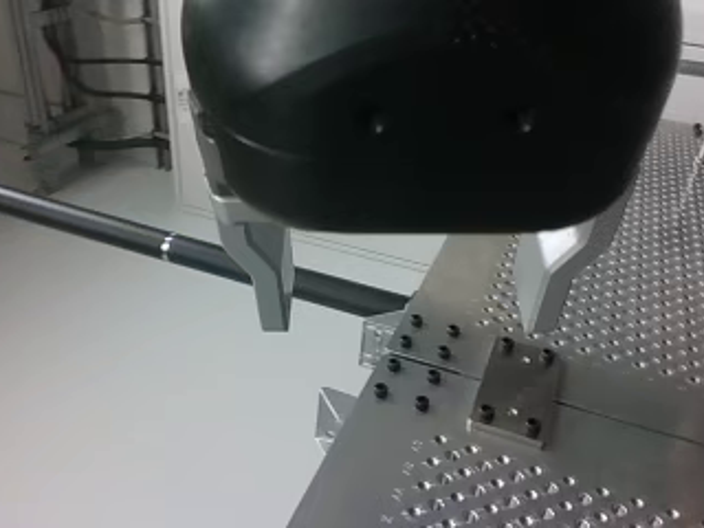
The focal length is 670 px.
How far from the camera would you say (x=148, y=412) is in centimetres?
153.4

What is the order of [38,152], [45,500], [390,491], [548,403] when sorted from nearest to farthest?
1. [390,491]
2. [548,403]
3. [45,500]
4. [38,152]

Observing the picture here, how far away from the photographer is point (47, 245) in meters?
2.089

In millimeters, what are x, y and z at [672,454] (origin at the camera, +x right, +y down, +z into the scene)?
(206, 123, 427)

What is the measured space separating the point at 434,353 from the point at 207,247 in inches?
10.61

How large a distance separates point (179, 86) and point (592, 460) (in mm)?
1756

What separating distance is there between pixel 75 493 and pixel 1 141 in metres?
1.427

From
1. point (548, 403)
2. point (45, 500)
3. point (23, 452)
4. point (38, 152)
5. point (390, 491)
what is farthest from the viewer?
point (38, 152)

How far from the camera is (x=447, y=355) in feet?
1.618

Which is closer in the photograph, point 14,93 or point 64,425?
point 64,425

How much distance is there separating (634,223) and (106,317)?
1.470 m

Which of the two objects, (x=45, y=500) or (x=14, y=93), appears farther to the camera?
(x=14, y=93)

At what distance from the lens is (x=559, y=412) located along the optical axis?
0.452m

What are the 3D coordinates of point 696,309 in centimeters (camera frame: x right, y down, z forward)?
(29.8, 3.9, 57.7)

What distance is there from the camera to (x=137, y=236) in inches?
26.46

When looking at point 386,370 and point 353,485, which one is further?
point 386,370

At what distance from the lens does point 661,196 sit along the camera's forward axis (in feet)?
2.550

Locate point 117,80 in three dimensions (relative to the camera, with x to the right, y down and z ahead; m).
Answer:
(-0.752, -0.589, 2.180)

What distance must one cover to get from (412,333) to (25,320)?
1559 millimetres

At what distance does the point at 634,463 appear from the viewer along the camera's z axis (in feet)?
1.369

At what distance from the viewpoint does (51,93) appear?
2.140 m

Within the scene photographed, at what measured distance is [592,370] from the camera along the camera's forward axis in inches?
19.46

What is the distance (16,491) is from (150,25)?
1373mm
